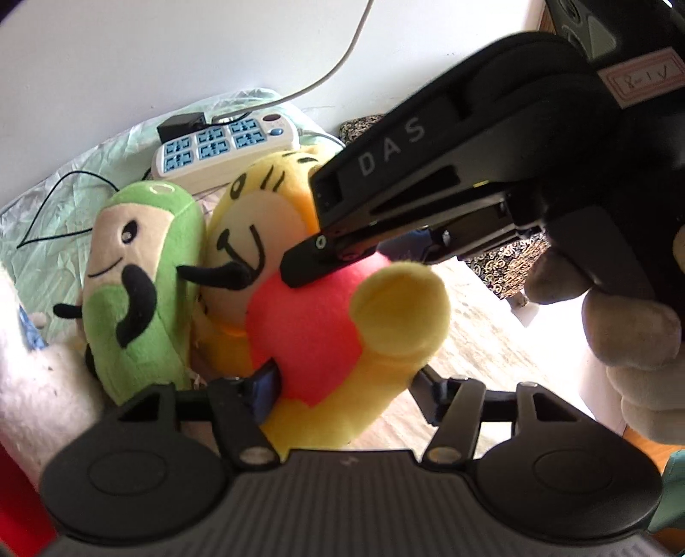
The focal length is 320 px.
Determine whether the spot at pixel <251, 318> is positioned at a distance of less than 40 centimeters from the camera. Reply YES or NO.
YES
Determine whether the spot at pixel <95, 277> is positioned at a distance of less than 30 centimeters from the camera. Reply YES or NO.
YES
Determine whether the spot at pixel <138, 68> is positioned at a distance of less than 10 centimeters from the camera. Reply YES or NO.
NO
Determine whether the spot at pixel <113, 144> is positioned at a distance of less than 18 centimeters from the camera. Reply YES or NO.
NO
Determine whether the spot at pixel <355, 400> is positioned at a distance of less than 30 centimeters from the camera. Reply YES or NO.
YES
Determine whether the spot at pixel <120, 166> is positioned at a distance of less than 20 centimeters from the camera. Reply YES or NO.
NO
